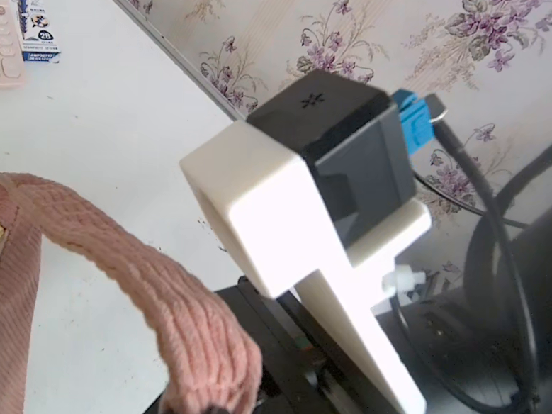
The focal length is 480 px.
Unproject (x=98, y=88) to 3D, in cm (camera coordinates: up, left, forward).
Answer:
(13.8, 22.3, 55.8)

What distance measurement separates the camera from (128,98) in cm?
57.8

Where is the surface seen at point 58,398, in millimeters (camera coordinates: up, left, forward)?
(-145, 178, 378)

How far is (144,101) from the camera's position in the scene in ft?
1.938

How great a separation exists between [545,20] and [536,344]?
0.502 metres

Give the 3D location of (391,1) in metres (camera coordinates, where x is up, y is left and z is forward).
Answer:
(0.244, -0.140, 0.611)

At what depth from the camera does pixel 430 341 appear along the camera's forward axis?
18.2cm

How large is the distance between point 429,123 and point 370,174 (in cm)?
3.1

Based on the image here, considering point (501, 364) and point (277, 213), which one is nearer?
point (277, 213)

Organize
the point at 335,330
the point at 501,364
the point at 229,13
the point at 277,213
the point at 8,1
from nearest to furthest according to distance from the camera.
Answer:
1. the point at 277,213
2. the point at 335,330
3. the point at 501,364
4. the point at 8,1
5. the point at 229,13

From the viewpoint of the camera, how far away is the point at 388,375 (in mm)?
136

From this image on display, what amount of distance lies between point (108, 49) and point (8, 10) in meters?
0.132

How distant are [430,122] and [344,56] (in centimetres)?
56.6

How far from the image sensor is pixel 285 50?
696 mm

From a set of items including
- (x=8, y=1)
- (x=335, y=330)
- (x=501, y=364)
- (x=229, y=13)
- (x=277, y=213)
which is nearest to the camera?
(x=277, y=213)

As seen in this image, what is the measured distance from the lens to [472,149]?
26.13 inches

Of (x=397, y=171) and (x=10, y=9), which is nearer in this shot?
(x=397, y=171)

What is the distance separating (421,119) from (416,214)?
0.023 m

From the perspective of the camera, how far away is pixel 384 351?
0.131 m

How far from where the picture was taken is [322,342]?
6.38 inches

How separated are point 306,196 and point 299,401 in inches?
2.68

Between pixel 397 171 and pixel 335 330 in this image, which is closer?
pixel 397 171

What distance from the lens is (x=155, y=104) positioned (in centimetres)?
60.1
